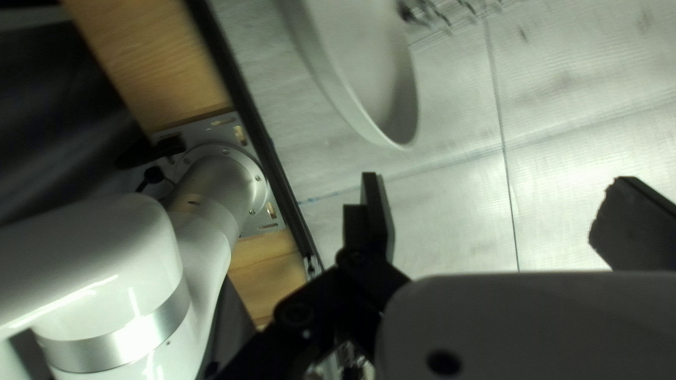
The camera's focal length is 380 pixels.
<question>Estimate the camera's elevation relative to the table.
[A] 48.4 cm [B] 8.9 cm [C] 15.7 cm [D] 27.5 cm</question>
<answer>[A]</answer>
